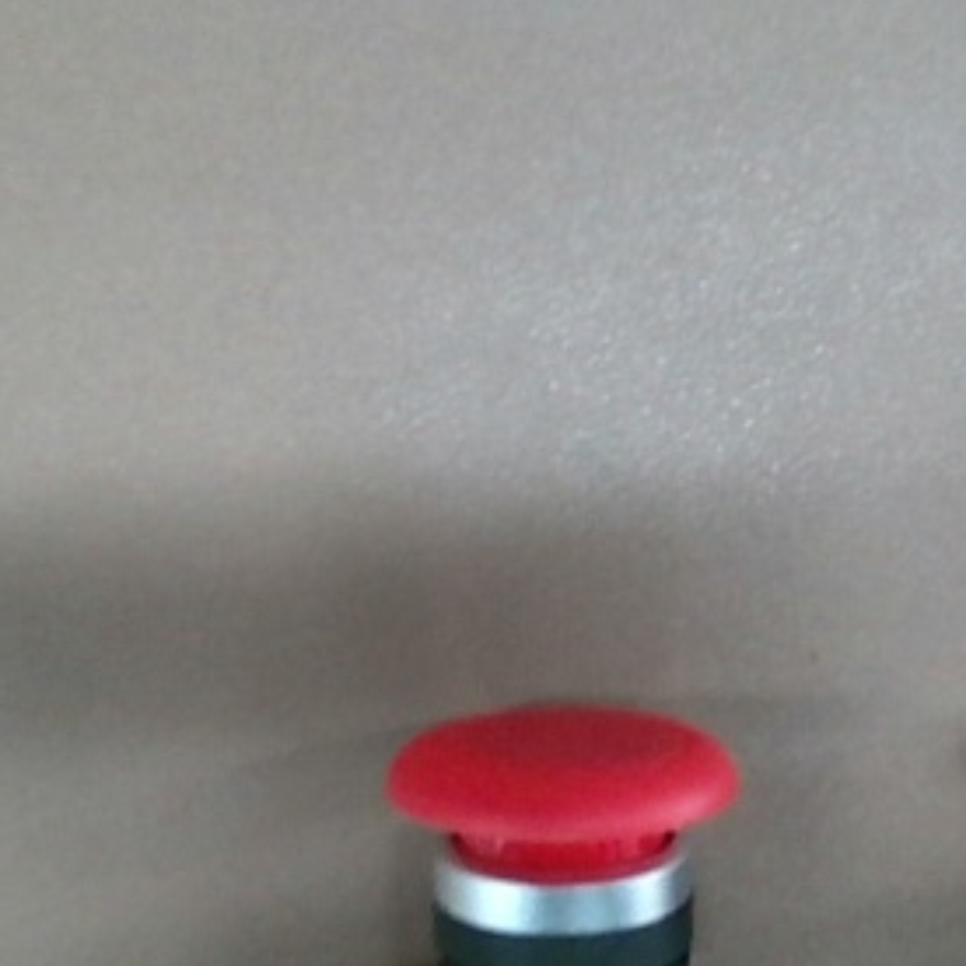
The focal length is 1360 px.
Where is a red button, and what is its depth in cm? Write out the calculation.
Position in the image: (547, 792)
Endpoints: (390, 794), (733, 794)
Size in the image = 733 − 390 = 343 px
True size ≈ 3.7 cm
Depth = focal length × true size / size in the image = 1360 × 3.7 / 343 = 14.7 cm
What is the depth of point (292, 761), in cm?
16.6
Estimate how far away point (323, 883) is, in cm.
16.8
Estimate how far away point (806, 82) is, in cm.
16.0
